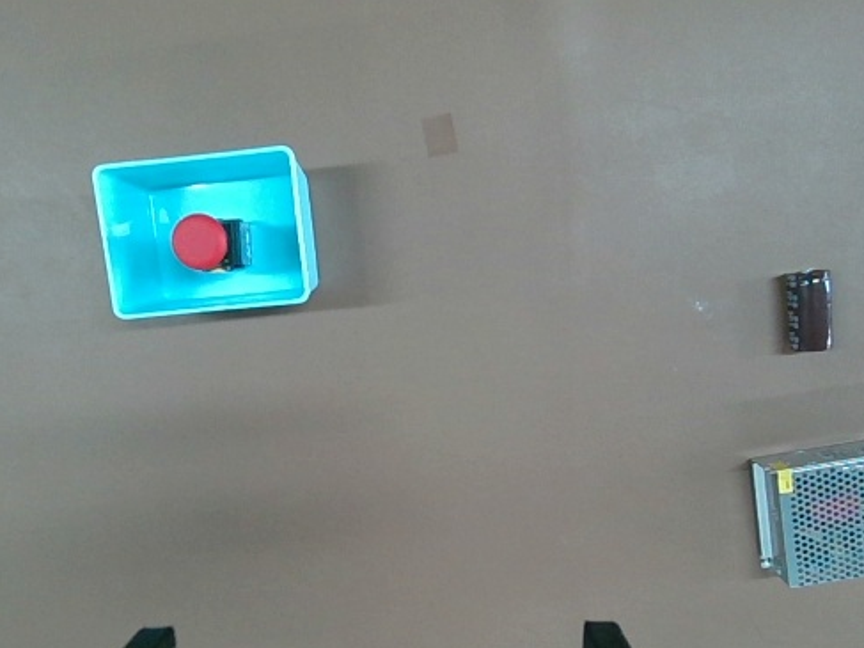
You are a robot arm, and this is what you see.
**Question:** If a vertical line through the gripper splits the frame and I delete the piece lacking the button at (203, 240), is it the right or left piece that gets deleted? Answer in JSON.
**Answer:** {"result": "right"}

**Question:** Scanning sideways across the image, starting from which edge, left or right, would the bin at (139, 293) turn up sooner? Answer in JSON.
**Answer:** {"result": "left"}

